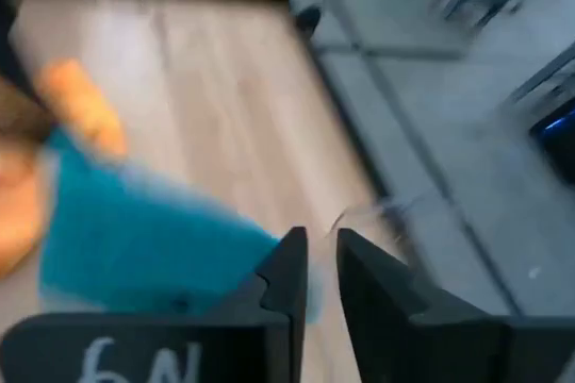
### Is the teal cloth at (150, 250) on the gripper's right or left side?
left

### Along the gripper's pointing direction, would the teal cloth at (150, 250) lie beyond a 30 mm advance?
Nope

